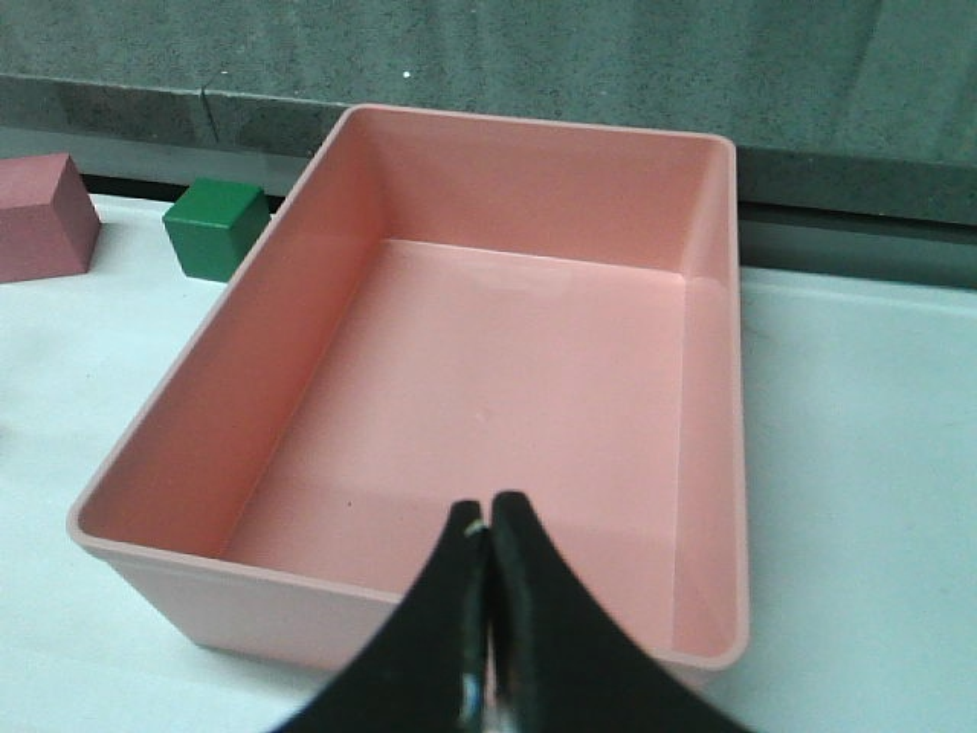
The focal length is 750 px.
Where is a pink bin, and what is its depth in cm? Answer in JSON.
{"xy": [480, 306], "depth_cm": 49.4}
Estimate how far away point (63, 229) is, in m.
0.496
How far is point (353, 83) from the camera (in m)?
0.516
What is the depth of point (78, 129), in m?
0.551
